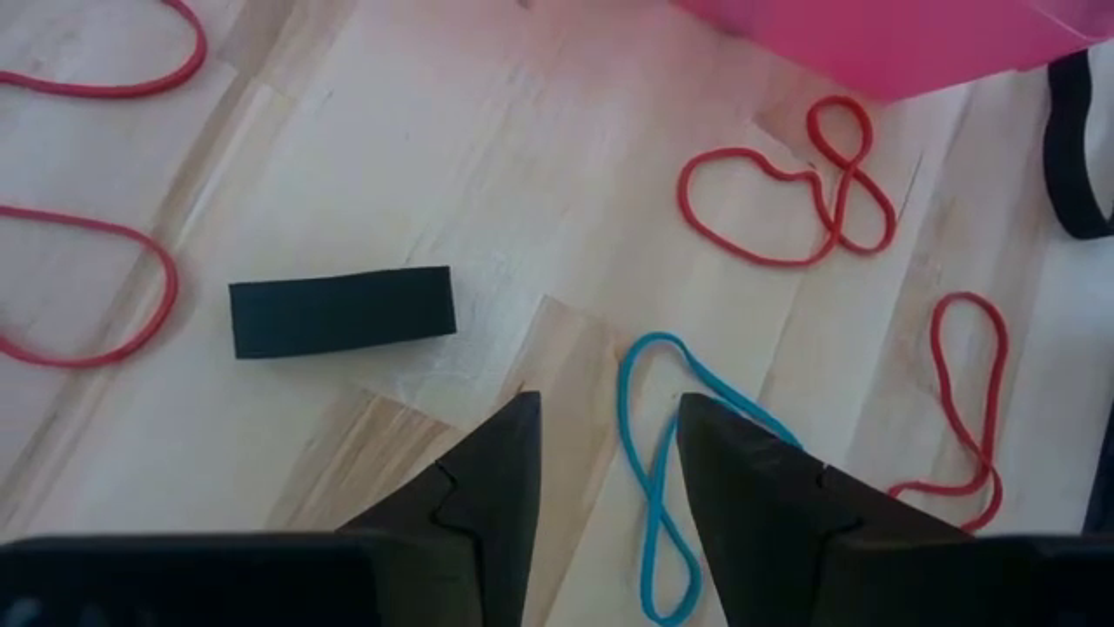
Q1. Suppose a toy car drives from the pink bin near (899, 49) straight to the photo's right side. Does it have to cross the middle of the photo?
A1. no

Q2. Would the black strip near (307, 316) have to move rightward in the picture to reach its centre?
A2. yes

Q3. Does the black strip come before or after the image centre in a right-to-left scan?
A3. after

